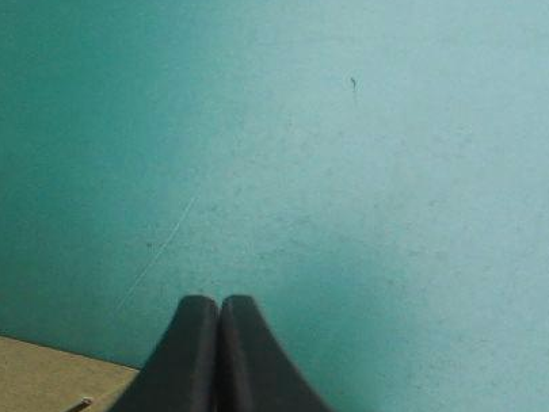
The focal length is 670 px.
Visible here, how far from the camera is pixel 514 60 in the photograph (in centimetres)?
29.2

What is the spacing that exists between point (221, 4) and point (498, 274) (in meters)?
0.166

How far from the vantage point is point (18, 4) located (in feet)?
1.014

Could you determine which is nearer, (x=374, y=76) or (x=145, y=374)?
(x=145, y=374)

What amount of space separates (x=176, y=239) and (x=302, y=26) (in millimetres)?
111

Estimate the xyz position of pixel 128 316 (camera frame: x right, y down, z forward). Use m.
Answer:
(-0.066, 0.050, 0.301)

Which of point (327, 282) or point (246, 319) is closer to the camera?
point (246, 319)

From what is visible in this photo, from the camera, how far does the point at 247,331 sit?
0.343ft

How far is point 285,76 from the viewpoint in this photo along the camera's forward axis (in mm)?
299

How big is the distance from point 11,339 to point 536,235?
0.231m

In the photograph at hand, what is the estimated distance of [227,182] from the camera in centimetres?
30.0

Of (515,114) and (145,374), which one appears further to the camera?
(515,114)

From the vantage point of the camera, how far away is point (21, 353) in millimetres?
286

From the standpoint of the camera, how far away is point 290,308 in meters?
0.295

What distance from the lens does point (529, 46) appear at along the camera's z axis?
0.956 feet

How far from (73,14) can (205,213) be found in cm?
11.4

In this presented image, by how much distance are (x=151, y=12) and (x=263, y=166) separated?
90mm

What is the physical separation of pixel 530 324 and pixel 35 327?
0.694 ft

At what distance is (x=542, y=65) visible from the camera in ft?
0.954

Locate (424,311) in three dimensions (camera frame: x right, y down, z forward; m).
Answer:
(0.062, 0.043, 0.289)

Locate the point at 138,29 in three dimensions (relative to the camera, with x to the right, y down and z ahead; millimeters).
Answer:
(-63, -83, 304)
